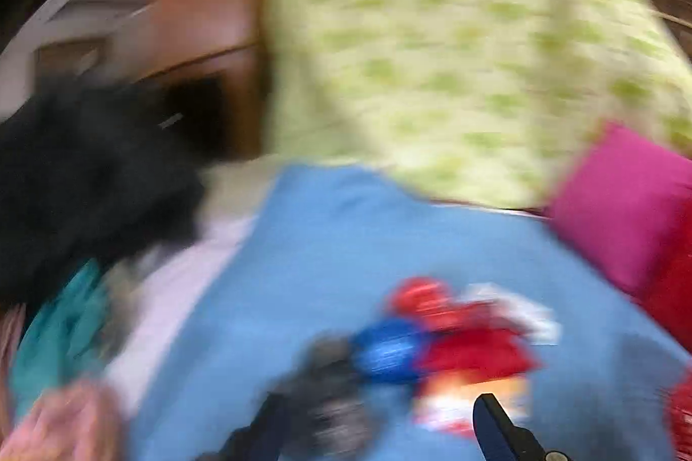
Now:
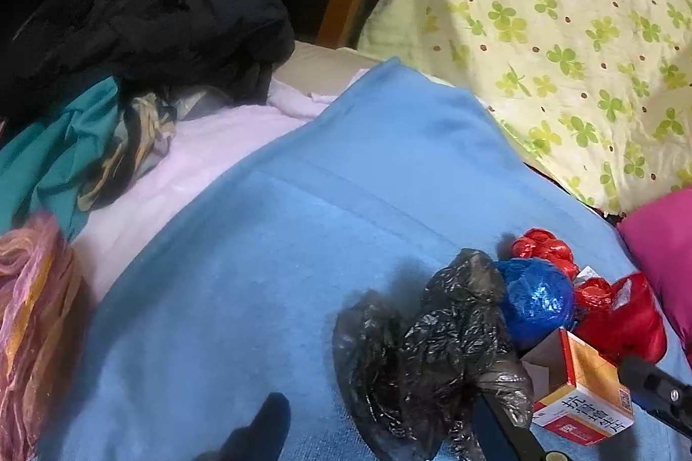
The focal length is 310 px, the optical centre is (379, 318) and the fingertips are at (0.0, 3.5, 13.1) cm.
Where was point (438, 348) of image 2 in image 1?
[312, 415]
